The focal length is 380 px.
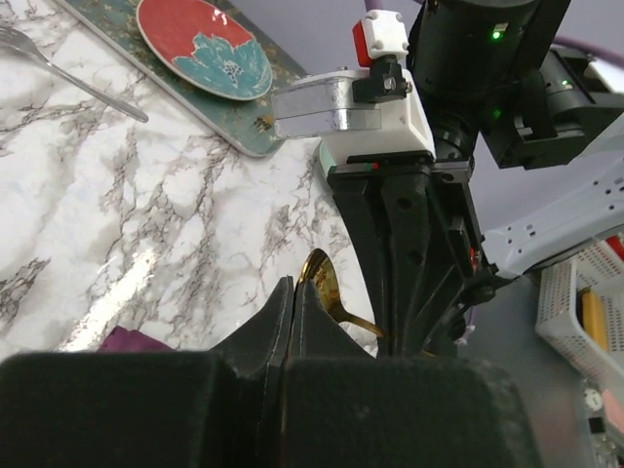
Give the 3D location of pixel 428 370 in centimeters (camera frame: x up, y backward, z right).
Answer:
(-1.1, -3.2, 1.0)

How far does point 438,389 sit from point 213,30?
721 mm

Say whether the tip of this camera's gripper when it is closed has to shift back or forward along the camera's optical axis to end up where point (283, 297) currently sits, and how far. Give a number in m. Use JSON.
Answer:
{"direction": "back", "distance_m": 0.032}

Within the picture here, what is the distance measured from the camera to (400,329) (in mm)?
220

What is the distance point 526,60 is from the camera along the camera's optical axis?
226 millimetres

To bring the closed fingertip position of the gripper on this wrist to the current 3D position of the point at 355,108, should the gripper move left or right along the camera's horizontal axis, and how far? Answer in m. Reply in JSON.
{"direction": "right", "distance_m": 0.024}

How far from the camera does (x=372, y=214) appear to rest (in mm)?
208

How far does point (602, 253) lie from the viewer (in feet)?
3.185

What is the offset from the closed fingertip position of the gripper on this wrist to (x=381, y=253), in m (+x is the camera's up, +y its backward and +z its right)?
(0.010, -0.068, 0.044)

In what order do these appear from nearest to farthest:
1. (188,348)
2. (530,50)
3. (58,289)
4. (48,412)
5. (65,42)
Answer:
(48,412)
(530,50)
(58,289)
(188,348)
(65,42)

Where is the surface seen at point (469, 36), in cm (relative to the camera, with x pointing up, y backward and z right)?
(10.5, -19.6, 8.0)

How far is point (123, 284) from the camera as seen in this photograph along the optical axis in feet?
1.219

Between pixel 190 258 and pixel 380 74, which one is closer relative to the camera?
pixel 380 74

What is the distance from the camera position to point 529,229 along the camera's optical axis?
49.5cm

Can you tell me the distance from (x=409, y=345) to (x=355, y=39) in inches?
6.37

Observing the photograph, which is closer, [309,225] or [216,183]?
[216,183]

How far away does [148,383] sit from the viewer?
32mm

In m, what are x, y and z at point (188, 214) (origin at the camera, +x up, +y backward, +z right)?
(0.028, -0.454, -0.150)

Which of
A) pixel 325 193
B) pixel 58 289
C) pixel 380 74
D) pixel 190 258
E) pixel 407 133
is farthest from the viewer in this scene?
pixel 325 193

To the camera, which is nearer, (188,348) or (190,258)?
(188,348)

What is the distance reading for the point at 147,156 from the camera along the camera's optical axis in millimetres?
461

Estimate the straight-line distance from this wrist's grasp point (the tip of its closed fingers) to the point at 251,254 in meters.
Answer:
0.339

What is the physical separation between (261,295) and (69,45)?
39.5 cm

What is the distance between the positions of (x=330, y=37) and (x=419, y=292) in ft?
2.100

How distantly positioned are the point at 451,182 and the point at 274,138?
0.457 m

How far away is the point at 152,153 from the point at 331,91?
372 mm

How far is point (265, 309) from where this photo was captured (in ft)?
0.354
